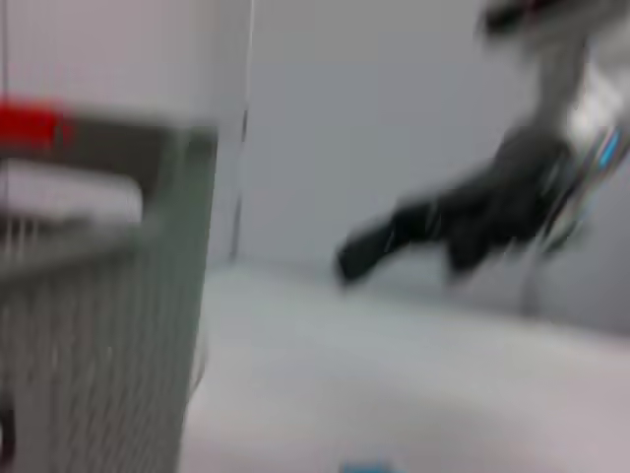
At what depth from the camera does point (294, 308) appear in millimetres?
612

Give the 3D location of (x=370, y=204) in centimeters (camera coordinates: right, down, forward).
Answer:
(8.2, -4.8, 80.0)

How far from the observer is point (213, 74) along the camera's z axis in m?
0.75

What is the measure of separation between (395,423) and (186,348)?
0.593 feet

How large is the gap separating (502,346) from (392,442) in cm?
21.9

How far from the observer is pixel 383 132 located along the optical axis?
776mm

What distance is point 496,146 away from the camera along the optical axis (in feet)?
2.41

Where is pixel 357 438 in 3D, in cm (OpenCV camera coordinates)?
(3.1, 12.7, 38.8)

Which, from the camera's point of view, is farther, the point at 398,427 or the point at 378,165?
the point at 378,165

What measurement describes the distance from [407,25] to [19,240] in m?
0.54

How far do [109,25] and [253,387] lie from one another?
0.37 meters

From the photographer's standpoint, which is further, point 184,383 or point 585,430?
point 585,430

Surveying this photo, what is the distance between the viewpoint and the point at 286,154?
0.82 metres

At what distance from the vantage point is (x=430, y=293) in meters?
0.70

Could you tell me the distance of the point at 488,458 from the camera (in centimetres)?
37.9

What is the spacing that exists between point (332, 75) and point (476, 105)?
7.39 inches

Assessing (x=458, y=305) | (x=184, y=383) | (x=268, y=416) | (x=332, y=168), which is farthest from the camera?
(x=332, y=168)

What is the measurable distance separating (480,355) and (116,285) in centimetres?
39.2

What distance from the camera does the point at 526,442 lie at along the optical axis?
1.316 ft

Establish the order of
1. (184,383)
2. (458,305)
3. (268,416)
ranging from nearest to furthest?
(184,383), (268,416), (458,305)

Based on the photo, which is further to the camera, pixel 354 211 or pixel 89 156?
pixel 354 211

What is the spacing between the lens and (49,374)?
201 millimetres

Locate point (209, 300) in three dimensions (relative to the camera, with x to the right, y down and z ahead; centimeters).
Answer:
(-10.3, 6.2, 61.8)
